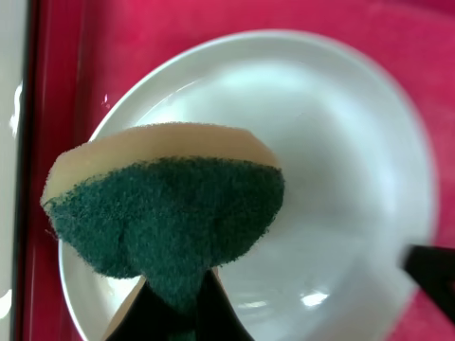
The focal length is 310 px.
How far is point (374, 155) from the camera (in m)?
0.17
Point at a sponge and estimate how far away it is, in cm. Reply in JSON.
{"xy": [162, 195], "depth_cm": 6.6}
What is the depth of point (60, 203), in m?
0.07
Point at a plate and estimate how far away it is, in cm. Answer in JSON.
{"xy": [284, 84], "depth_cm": 15.0}
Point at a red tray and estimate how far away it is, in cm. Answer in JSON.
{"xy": [105, 38], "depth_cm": 13.1}
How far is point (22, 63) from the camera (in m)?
0.12
